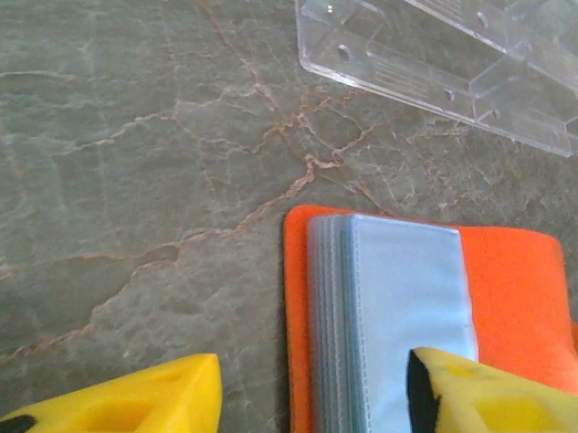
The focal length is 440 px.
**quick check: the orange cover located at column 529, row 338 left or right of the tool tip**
Right

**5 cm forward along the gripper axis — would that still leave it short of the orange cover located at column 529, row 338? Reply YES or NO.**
YES

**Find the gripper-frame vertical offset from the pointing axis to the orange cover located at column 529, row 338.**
Down 5.7 cm

